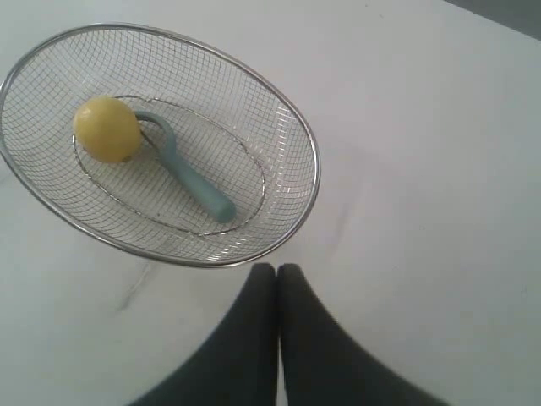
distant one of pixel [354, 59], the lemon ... pixel [354, 59]
